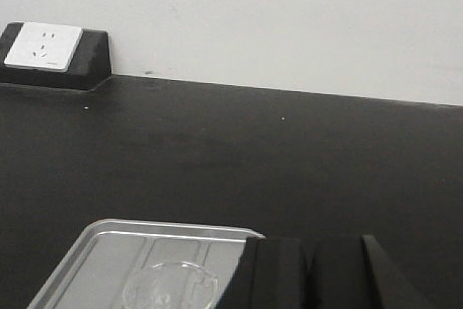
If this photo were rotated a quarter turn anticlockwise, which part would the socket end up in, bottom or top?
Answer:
bottom
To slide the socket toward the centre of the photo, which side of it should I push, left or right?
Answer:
left
